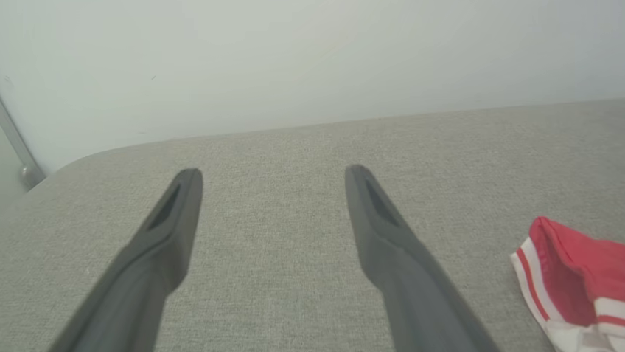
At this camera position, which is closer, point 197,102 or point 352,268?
point 352,268

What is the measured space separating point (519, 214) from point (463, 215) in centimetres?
4.2

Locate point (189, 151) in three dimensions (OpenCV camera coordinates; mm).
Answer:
(-162, -32, 466)

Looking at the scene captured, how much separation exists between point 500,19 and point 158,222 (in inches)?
25.76

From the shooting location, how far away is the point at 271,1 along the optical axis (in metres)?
0.575

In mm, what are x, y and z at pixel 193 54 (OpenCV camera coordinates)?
(-216, -222, 631)

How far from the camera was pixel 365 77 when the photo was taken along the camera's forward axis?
638mm

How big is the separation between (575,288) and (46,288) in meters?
0.368

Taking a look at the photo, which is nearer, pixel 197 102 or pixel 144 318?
pixel 144 318

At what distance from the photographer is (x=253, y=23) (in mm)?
596

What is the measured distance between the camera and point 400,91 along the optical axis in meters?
0.649

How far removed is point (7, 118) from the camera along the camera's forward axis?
2.356 ft

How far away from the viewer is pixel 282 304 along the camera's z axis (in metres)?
0.244

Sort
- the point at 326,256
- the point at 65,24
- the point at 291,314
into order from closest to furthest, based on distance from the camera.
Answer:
the point at 291,314, the point at 326,256, the point at 65,24

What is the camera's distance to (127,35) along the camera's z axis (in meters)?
0.617

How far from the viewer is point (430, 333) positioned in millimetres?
64

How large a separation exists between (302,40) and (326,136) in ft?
0.802

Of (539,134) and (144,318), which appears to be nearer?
(144,318)

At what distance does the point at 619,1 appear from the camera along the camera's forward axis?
1.819 feet

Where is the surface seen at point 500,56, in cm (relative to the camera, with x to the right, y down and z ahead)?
(31.9, -20.3, 60.9)

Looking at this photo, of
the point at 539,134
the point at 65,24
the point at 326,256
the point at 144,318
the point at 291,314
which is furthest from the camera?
the point at 65,24

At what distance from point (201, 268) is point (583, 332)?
0.780ft

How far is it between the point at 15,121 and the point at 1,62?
0.441 feet
